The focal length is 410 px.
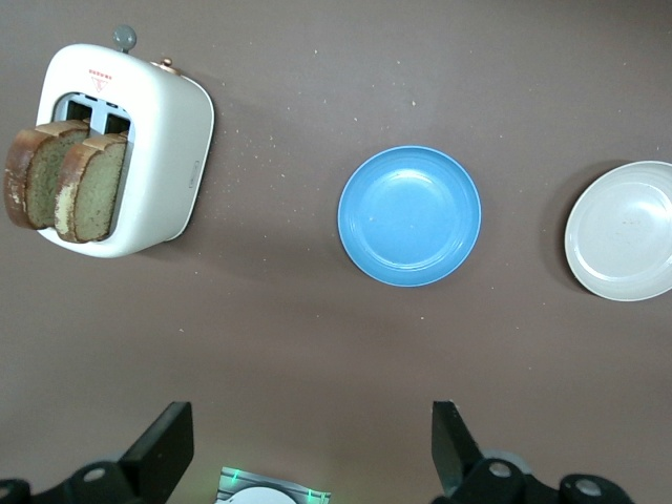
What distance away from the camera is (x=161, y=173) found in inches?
17.90

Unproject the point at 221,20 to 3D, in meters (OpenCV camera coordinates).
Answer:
(-0.158, -0.315, 0.538)

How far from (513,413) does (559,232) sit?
0.302 m

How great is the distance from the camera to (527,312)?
2.036ft

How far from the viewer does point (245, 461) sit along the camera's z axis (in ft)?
2.307

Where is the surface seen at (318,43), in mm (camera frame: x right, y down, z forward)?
(-28, -285, 541)

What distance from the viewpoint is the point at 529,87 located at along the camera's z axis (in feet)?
1.788

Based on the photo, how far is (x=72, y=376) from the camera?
67.6 cm

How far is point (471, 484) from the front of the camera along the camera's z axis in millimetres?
99

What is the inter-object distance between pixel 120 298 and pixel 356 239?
0.385 m

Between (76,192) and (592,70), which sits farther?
(592,70)

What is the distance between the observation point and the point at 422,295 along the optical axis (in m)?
0.620

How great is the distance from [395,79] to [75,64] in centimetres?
37.3

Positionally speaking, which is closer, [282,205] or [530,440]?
[282,205]

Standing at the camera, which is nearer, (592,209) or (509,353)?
(592,209)

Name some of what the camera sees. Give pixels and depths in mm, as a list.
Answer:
- beige plate (622, 232): 575 mm
- blue plate (410, 215): 583 mm
- white toaster (169, 126): 442 mm

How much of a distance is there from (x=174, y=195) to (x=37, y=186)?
151mm

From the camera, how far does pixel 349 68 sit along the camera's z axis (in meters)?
0.547
